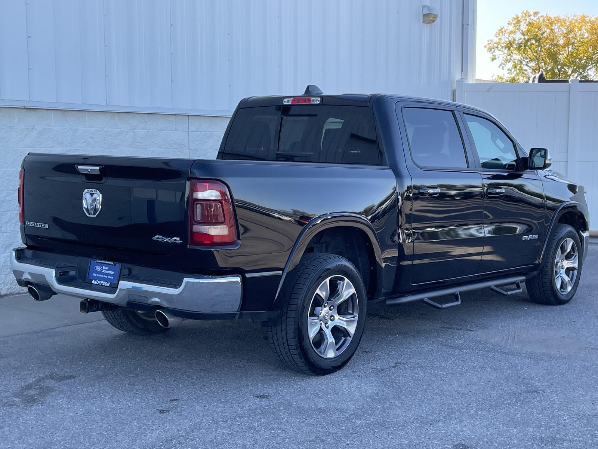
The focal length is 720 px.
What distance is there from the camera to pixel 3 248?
734 cm

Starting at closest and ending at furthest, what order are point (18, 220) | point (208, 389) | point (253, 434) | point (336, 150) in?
point (253, 434) < point (208, 389) < point (336, 150) < point (18, 220)

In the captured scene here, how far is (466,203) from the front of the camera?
5855 mm

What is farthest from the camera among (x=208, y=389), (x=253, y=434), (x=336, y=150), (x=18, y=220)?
(x=18, y=220)

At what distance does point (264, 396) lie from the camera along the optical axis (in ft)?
14.6

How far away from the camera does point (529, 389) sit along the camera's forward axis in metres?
4.58

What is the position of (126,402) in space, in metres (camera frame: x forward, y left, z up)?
(4.30, 1.03, -1.06)

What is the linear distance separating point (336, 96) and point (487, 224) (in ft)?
5.64

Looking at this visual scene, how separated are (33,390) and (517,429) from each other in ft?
9.60

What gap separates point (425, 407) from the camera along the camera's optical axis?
426 cm

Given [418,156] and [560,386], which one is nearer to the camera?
[560,386]

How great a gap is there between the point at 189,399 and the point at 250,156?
2.35 meters

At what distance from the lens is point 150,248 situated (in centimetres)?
427

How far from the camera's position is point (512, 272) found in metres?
6.69

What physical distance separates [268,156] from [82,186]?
1779 millimetres

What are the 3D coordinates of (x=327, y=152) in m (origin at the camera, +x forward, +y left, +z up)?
(5.53, -0.22, 0.55)

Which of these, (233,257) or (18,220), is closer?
(233,257)

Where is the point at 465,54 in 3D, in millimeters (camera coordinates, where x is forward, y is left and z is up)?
(14242, -3298, 3357)

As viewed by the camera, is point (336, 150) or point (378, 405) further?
point (336, 150)

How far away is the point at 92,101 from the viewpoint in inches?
309

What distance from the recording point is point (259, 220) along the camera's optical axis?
4.31 m

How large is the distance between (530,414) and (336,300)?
1.43m

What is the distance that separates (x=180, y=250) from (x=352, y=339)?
1.50m
